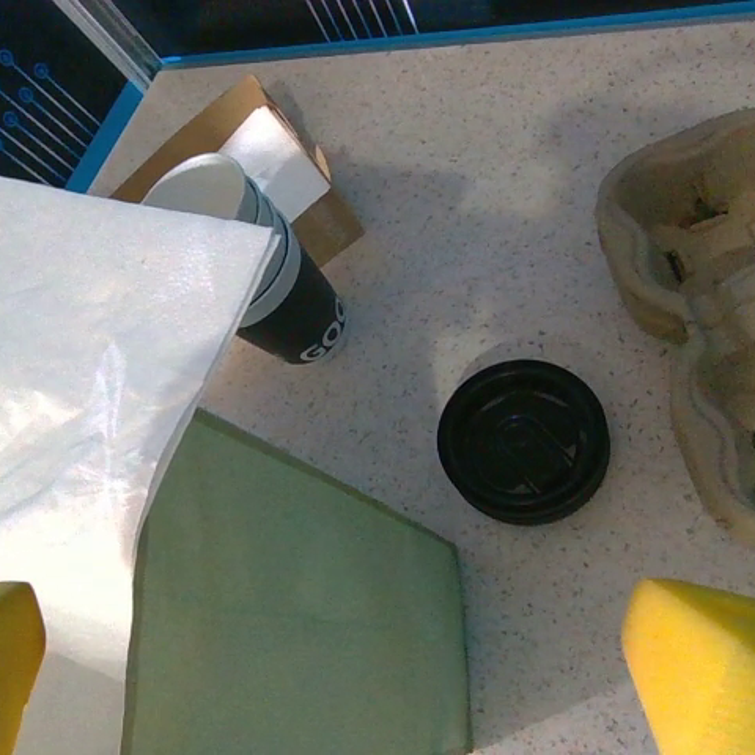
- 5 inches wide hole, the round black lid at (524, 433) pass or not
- Yes
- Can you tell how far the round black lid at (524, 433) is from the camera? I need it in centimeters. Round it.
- 35 centimeters.
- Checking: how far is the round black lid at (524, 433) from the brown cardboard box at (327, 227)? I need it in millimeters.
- About 236 millimeters apart.
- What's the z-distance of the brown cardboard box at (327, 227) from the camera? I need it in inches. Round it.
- About 19 inches from the camera.
